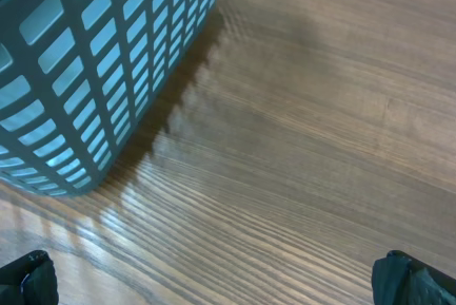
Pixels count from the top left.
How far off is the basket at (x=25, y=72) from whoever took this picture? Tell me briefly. Close to 0.167 m.
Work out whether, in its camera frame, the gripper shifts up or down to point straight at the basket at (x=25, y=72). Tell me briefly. Up from the camera's view.
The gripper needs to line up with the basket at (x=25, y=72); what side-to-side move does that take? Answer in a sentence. It's 0.095 m to the left.
